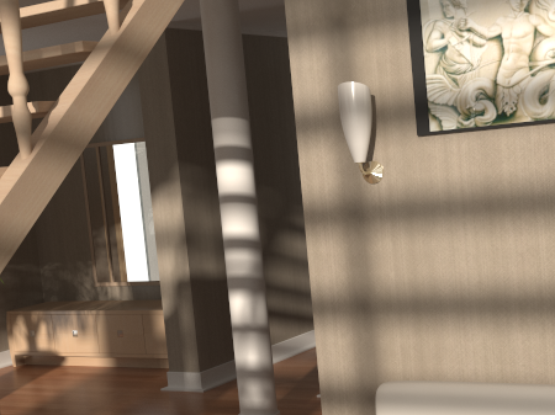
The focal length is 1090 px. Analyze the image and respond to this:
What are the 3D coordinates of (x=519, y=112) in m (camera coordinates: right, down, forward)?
(0.78, -0.30, 3.57)

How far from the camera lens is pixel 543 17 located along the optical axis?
3.50 meters

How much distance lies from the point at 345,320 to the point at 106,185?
5.10 m

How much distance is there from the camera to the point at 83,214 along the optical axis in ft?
29.3

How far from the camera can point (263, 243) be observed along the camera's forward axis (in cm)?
792

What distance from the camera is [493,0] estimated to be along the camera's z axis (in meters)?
3.58

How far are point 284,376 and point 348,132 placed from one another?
3.90 m

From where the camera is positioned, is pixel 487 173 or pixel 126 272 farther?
pixel 126 272

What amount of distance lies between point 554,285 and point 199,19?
13.2ft

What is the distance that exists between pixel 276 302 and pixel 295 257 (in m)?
0.43

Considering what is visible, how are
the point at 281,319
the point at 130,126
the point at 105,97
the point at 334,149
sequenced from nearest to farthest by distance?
the point at 105,97
the point at 334,149
the point at 281,319
the point at 130,126

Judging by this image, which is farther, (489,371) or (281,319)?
(281,319)

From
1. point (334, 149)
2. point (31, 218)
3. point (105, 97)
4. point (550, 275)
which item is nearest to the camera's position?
point (31, 218)

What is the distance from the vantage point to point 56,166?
2910 mm

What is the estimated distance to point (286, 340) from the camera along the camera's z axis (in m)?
8.10

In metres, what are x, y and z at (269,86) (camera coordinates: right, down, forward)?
(-0.06, -0.89, 8.12)

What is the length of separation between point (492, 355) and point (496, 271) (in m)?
0.29

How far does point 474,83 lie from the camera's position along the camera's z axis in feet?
11.9

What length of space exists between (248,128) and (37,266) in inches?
160

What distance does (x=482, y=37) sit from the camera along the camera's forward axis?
11.8 ft

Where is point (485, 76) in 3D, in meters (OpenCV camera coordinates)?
(0.68, -0.42, 3.61)

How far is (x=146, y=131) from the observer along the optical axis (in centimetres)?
720

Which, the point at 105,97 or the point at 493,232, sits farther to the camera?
the point at 493,232
